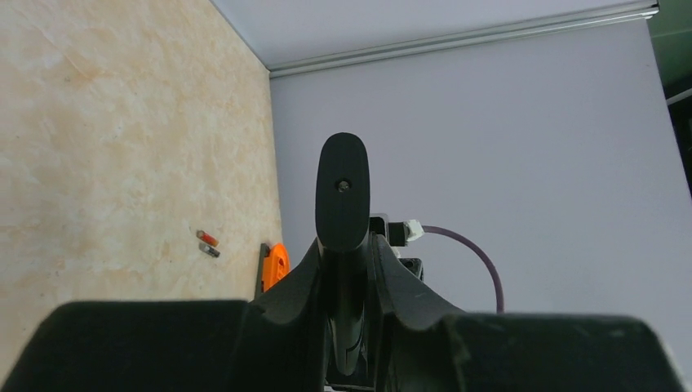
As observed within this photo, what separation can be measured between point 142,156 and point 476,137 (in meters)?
0.724

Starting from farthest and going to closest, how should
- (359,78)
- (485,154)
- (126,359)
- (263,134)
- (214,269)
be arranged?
(359,78), (485,154), (263,134), (214,269), (126,359)

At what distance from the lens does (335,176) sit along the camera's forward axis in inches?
3.95

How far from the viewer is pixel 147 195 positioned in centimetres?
40.4

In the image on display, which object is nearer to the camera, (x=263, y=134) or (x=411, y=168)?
(x=263, y=134)

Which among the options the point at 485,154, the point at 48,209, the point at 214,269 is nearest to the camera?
the point at 48,209

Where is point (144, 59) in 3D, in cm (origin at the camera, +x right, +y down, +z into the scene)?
(-25.3, -16.7, 42.6)

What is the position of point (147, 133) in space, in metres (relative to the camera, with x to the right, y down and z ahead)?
(-0.243, -0.074, 0.416)

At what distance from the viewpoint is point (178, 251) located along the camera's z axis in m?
0.448

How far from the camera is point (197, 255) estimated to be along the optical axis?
491 millimetres

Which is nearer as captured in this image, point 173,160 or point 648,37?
point 173,160

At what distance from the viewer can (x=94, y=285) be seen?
320mm

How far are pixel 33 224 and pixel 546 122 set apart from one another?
37.09 inches

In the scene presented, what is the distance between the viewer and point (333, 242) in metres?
0.096

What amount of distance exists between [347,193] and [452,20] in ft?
2.845

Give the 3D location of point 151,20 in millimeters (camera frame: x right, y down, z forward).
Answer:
(-258, -227, 449)

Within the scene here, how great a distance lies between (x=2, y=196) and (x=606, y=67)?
1.094 m

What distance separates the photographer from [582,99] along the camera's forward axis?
84.1 centimetres

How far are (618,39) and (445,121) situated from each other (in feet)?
1.489

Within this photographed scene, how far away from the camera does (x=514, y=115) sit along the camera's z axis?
0.858m

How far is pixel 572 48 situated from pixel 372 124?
0.522 meters

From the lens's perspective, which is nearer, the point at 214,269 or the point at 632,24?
the point at 214,269

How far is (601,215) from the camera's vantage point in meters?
0.810
